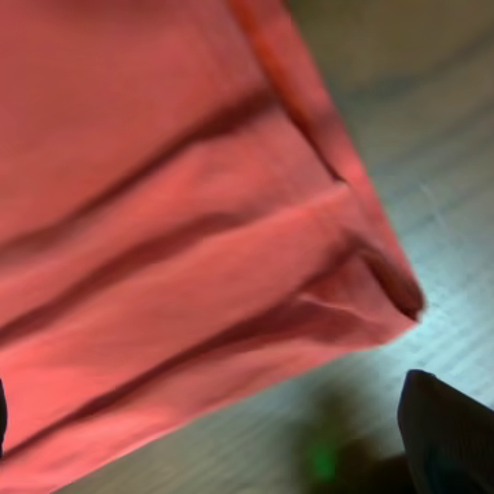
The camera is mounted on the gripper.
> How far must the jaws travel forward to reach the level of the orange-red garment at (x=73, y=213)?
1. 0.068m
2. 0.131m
2
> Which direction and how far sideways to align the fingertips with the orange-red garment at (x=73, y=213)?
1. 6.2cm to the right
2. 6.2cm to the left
2
